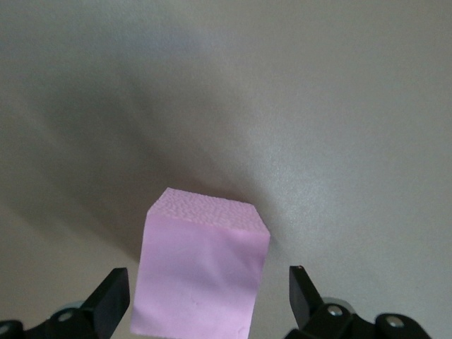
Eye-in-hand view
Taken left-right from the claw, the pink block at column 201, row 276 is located 0.2 centimeters to the left.
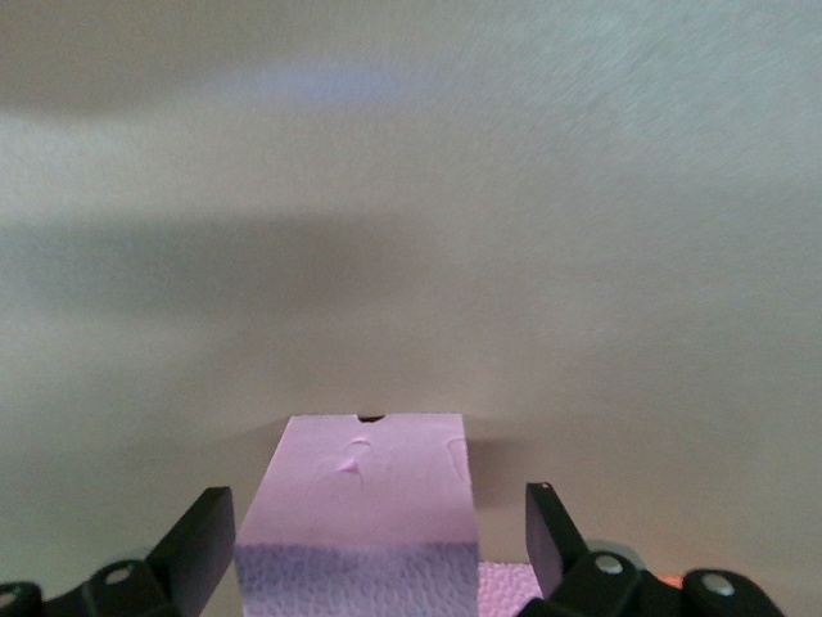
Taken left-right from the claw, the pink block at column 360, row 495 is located 0.4 centimeters to the left.
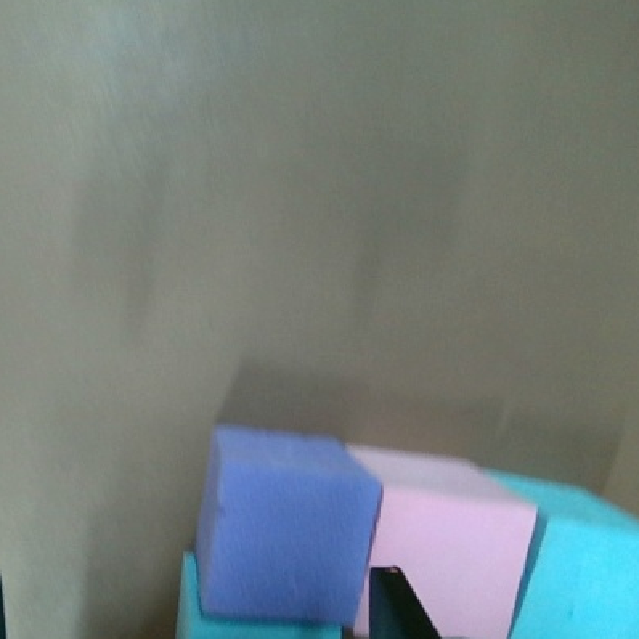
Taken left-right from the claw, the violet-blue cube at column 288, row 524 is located 3.3 centimeters to the right.
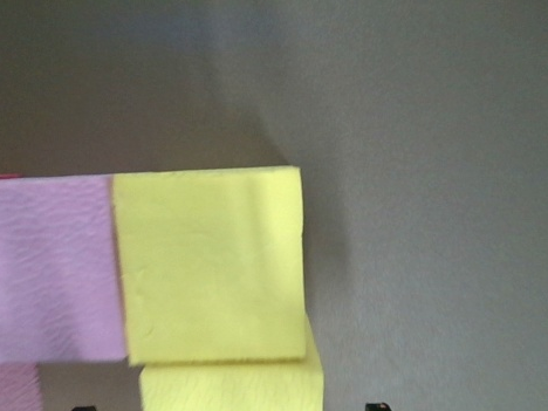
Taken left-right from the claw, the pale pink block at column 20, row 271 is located 6.4 centimeters to the left.
